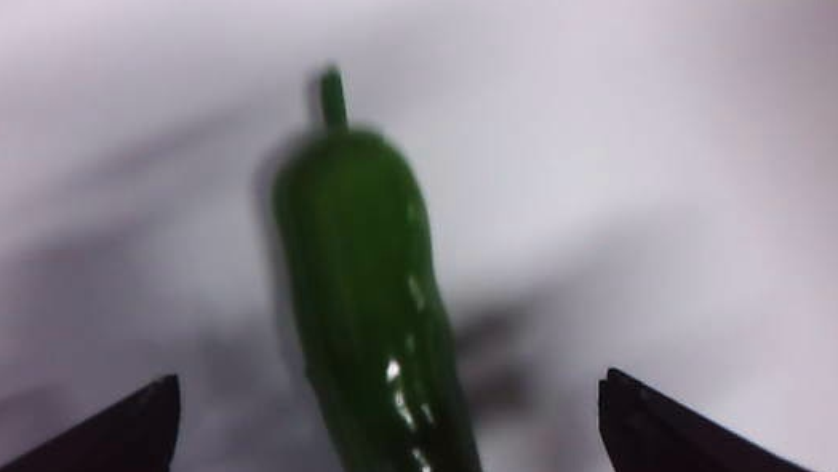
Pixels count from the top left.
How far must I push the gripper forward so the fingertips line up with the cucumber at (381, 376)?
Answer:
around 1.3 cm
